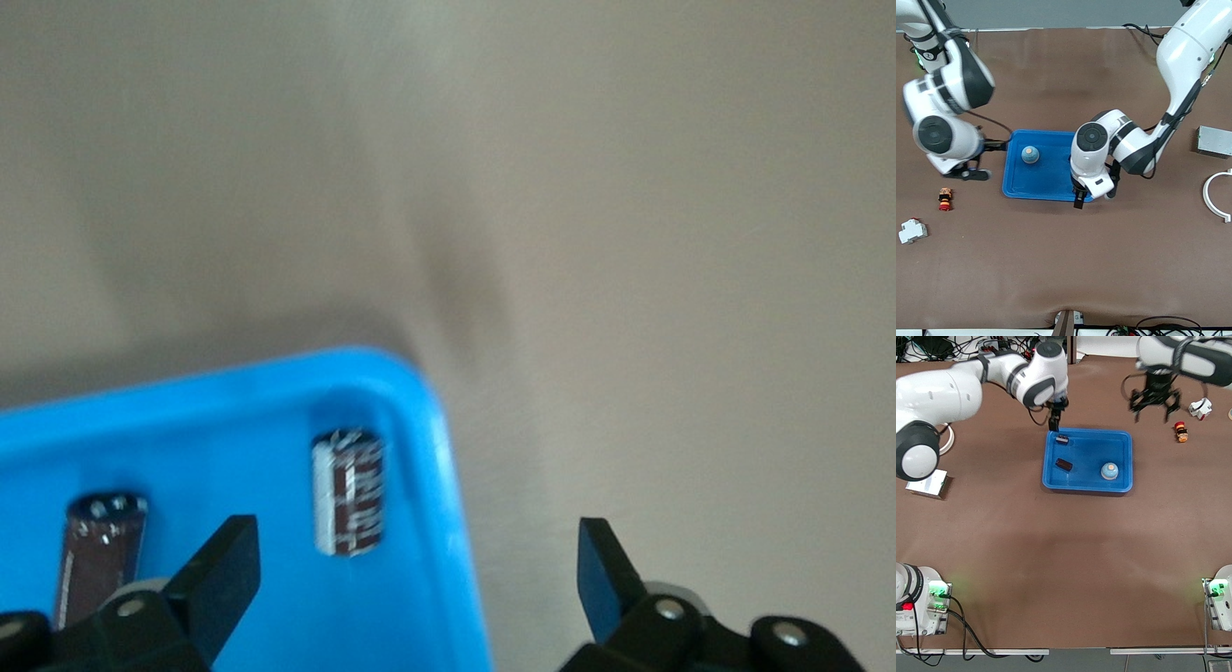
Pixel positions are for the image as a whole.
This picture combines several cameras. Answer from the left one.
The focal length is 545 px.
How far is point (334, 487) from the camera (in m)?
0.208
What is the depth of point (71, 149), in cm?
21.3
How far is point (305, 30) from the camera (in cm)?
21.2
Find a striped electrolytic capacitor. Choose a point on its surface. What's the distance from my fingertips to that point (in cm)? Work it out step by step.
Where the fingertips would meet: pixel (418, 547), depth ≈ 16.4 cm
Striped electrolytic capacitor: pixel (352, 491), depth ≈ 20.8 cm
Ahead = object depth - fingertip depth = 20.8 - 16.4 = 4.4 cm
Right of the fingertips ≈ -2.8 cm
Down from the fingertips ≈ -0.5 cm
Distance = sqrt(ahead^2 + right^2 + down^2) = sqrt(4.4^2 + (-2.8)^2 + (-0.5)^2) = 5.2 cm
